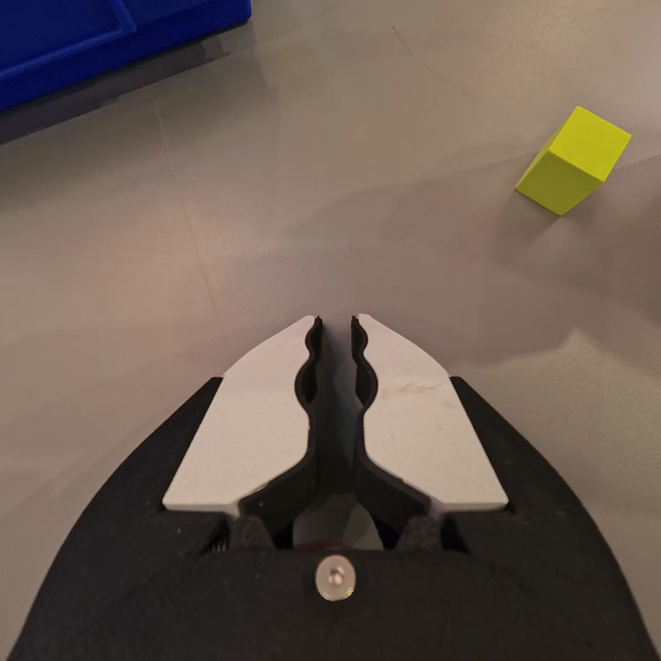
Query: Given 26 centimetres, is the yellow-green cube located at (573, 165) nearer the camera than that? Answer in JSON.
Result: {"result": true}
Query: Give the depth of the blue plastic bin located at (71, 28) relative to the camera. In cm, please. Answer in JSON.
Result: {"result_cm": 14.0}
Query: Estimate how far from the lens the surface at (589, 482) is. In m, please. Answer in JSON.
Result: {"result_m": 0.131}
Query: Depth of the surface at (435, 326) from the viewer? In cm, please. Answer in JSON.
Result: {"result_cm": 14.6}
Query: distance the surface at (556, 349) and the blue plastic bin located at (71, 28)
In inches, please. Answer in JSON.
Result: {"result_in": 9.4}
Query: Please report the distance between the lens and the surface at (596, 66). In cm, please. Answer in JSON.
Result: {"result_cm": 17.2}
